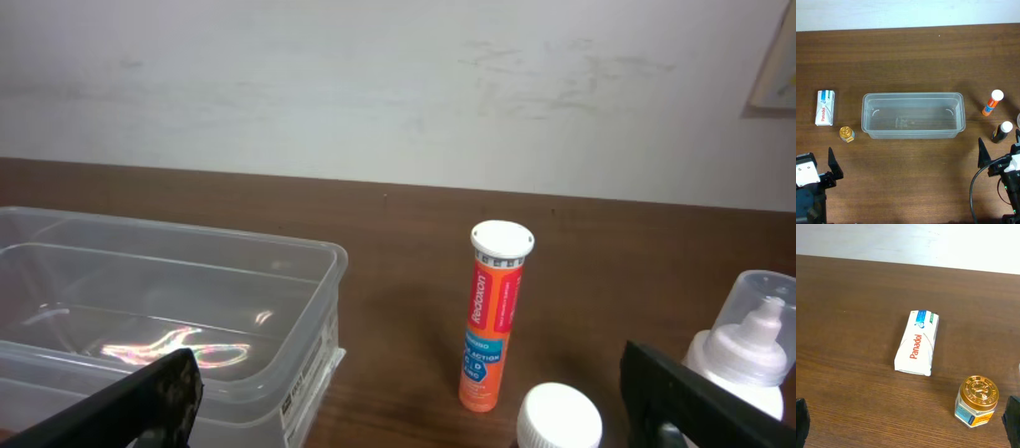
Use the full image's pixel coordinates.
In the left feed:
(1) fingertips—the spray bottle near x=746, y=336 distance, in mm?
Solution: About 183 mm.
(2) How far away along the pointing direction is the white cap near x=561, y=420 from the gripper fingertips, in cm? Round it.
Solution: About 3 cm along the axis.
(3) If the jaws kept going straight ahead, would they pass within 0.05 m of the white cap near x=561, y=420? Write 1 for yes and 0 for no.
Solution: 0
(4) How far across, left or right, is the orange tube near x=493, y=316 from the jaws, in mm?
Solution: My estimate is 58 mm right.
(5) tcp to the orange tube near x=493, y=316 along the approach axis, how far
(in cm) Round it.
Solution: Roughly 12 cm.
